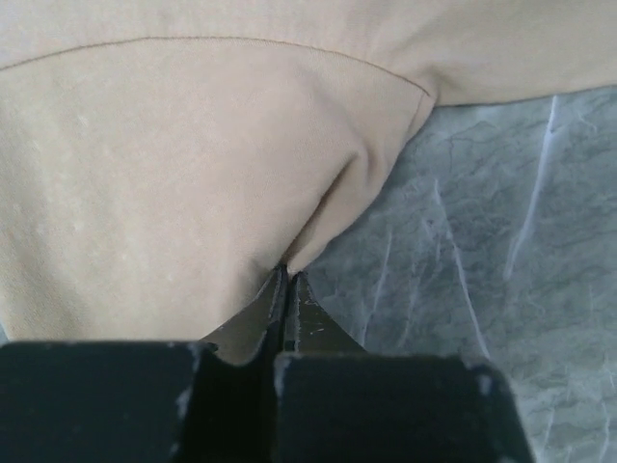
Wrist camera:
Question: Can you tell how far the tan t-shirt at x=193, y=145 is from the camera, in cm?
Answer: 14.5cm

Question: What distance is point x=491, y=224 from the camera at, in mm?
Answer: 147mm

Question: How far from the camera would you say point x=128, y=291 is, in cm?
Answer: 15.6cm

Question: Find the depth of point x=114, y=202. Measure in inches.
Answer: 5.9in

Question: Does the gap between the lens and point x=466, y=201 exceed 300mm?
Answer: no

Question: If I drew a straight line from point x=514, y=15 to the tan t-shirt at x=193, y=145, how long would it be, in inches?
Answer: 4.9in

